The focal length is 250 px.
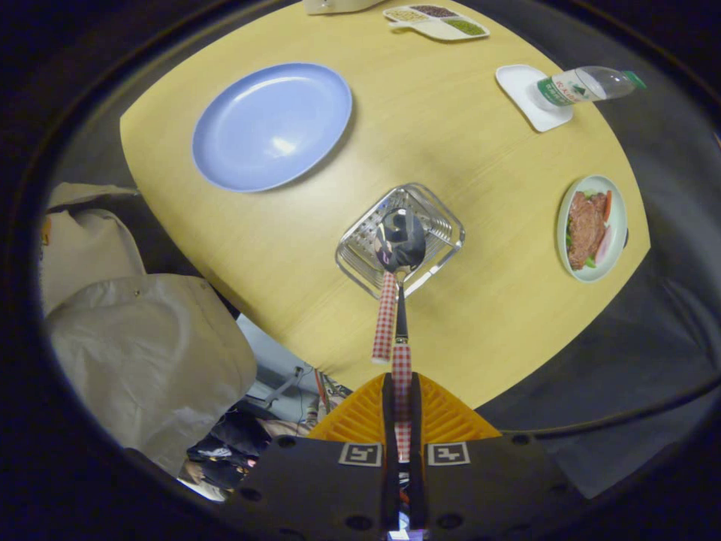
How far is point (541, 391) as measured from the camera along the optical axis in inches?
19.89

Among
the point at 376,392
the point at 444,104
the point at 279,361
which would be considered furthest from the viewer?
the point at 279,361

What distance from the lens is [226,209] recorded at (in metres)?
0.292

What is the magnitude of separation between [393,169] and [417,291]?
7.32 inches

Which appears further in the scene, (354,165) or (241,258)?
(241,258)

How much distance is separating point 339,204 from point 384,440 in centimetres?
27.4

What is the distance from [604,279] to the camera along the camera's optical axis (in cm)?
30.1

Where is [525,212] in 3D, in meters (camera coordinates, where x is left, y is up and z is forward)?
(-0.225, 0.098, 0.279)

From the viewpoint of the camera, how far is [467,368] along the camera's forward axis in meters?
0.374

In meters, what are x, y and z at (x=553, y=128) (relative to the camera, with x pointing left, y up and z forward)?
(-0.275, 0.261, 0.224)

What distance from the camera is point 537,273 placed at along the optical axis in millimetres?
309

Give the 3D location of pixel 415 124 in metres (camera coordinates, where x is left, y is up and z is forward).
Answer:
(-0.058, 0.209, 0.249)

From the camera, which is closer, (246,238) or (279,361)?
(246,238)

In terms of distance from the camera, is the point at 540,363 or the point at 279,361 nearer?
the point at 540,363

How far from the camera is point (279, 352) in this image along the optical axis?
1.437 m

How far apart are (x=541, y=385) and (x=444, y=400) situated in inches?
28.95

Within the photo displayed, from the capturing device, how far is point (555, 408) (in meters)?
0.420

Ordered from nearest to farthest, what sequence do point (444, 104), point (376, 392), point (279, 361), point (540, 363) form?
point (376, 392) < point (444, 104) < point (540, 363) < point (279, 361)

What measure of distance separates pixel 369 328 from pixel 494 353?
0.232 m

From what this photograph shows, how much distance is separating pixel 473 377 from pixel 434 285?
24.1 centimetres

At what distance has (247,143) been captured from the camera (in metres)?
0.254

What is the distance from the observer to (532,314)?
0.333 meters

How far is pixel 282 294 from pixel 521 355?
0.435 m
